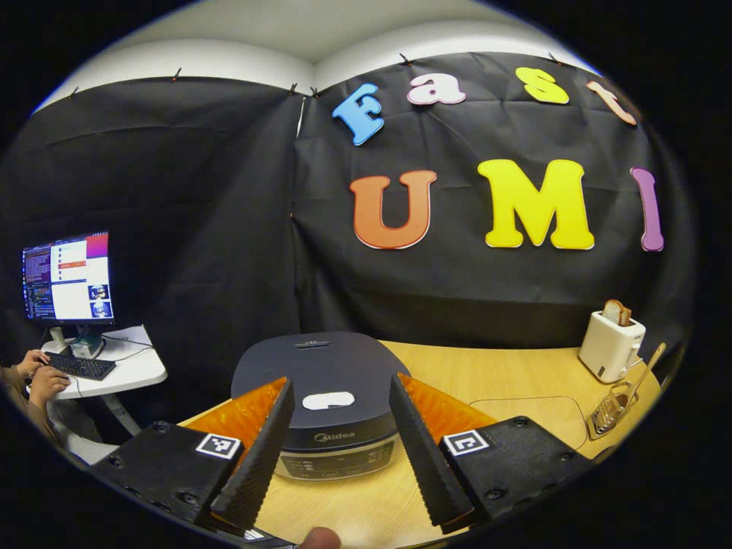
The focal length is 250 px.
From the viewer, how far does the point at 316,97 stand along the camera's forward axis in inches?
32.51

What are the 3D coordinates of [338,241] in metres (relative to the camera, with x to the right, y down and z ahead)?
(-0.091, -0.128, 0.812)

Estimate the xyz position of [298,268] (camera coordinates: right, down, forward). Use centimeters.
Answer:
(-25.7, -2.8, 89.8)

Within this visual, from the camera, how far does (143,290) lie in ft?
1.930

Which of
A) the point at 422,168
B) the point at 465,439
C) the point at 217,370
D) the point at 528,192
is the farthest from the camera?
the point at 217,370

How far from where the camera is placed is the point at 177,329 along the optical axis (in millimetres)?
676

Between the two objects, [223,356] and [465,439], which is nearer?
[465,439]

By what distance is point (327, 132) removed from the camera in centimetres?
82.5

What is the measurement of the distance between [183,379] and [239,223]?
745 mm

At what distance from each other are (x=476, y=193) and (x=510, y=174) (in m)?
0.123

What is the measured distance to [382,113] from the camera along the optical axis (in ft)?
2.271

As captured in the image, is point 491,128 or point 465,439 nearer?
point 465,439

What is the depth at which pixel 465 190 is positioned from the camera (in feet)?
1.976

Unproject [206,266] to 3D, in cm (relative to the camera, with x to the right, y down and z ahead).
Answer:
(-57.3, -3.5, 73.6)

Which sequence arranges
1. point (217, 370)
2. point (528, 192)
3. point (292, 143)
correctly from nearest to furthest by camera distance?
point (528, 192), point (217, 370), point (292, 143)

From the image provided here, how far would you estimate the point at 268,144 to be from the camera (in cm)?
79.8

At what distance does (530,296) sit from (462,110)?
2.137 feet

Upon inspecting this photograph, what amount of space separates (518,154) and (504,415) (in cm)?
69.9

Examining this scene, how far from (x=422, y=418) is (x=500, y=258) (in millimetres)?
598

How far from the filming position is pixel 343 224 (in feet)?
2.644

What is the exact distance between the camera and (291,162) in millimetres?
879

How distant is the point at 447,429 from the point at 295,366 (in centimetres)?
21.2

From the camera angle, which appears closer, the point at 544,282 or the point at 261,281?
the point at 544,282
